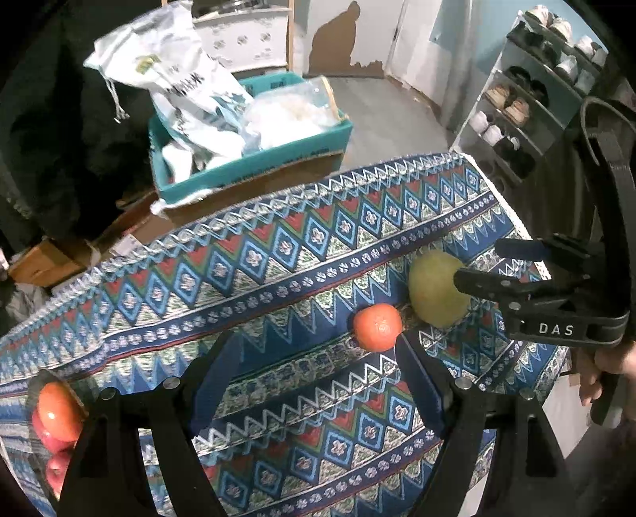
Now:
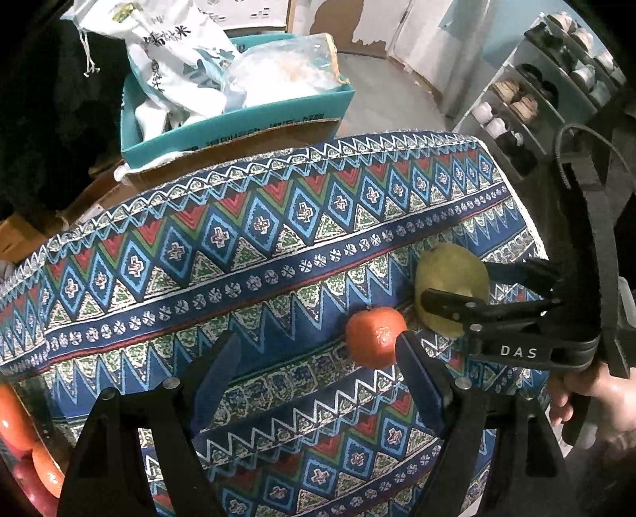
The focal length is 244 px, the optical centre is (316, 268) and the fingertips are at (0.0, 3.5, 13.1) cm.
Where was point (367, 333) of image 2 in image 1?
[371, 326]
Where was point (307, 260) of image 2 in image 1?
[322, 272]
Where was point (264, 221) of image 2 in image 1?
[287, 245]
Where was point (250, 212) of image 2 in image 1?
[276, 238]
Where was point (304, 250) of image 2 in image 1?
[319, 265]
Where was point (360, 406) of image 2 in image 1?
[370, 386]
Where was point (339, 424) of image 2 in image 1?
[353, 401]
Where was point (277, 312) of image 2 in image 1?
[300, 313]
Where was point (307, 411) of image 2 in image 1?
[326, 390]
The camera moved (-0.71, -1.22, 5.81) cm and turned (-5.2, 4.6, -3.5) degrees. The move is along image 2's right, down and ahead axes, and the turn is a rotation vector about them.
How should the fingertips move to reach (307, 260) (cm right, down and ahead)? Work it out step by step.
Match in image 1: (322, 272)
Lens distortion: small
Without the rotation = (322, 272) rotated by (5.2, -4.6, 3.5) degrees = (303, 250)
Parallax in y = 250 - 260 = -10 px
Pixels from centre = 250 - 268 = -18 px
Depth = (focal length * move down - pixels from centre * move ahead) / parallax = (244 * (-1.22) - (-18) * 5.81) / (-10) = (-297.68 - (-104.58)) / (-10) = -193.1 / (-10) = 19.3 cm
Right of the camera = (x - centre x) * depth / focal length = (307 - 316) * 19.3 / 244 = -0.7 cm
Down from the camera = (y - centre y) * depth / focal length = (260 - 268) * 19.3 / 244 = -0.6 cm
Offset = (right, down, depth) - fingertips = (-0.7, -0.6, 19.3) - (0.0, 3.5, 13.1) = (-0.7, -4.1, 6.2) cm
Between the fingers? no
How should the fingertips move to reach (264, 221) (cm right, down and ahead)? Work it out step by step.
Match in image 1: (287, 245)
Lens distortion: small
Without the rotation = (287, 245) rotated by (5.2, -4.6, 3.5) degrees = (269, 220)
Parallax in x = 269 - 264 = 5 px, too small to triangulate
Estimated depth ~ 18.3 cm
Right of the camera = (x - centre x) * depth / focal length = (264 - 316) * 18.3 / 244 = -3.9 cm
Down from the camera = (y - centre y) * depth / focal length = (221 - 268) * 18.3 / 244 = -3.5 cm
Offset = (right, down, depth) - fingertips = (-3.9, -3.5, 18.3) - (0.0, 3.5, 13.1) = (-3.9, -7.0, 5.2) cm
Between the fingers? no
